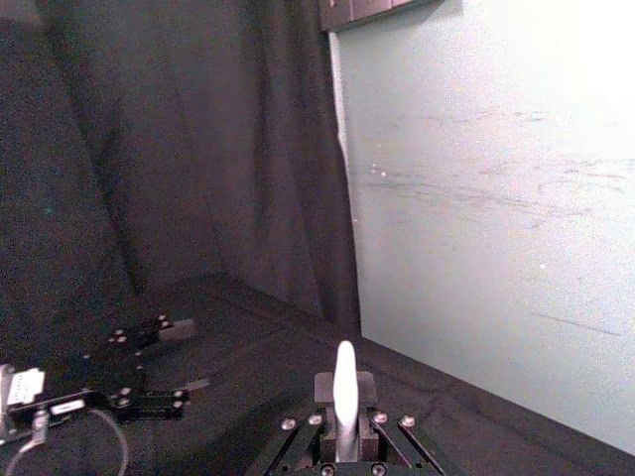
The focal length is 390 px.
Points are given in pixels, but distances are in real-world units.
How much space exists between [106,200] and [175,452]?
494 mm

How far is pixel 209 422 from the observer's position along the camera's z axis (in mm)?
441

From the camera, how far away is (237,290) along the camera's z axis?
77.3 cm

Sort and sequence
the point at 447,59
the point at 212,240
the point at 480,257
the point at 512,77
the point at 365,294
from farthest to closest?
the point at 365,294 → the point at 212,240 → the point at 480,257 → the point at 447,59 → the point at 512,77

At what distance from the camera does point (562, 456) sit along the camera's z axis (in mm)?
345

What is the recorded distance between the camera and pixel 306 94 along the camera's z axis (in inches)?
32.29

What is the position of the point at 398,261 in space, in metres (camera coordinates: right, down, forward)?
(0.181, 0.051, 0.868)

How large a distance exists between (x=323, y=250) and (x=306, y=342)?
37.7cm

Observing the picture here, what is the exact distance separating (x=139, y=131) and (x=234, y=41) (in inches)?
9.95

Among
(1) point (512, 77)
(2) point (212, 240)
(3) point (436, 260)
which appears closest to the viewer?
(1) point (512, 77)

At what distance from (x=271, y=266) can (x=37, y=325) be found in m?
0.46

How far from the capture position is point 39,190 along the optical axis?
649mm

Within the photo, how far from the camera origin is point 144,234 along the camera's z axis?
0.78 metres

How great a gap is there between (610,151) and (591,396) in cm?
40.7

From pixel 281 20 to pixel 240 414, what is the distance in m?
0.72

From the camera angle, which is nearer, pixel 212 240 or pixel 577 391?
pixel 577 391

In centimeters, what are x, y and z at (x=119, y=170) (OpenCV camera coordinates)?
(-36.7, -12.7, 72.2)

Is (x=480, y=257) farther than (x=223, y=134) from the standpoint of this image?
No

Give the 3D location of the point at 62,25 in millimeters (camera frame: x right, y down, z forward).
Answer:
(-409, -343, 621)

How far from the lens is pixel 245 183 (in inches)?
33.22

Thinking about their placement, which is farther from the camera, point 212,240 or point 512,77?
point 212,240

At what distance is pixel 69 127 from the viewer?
2.147 feet

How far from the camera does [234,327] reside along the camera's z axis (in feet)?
2.08
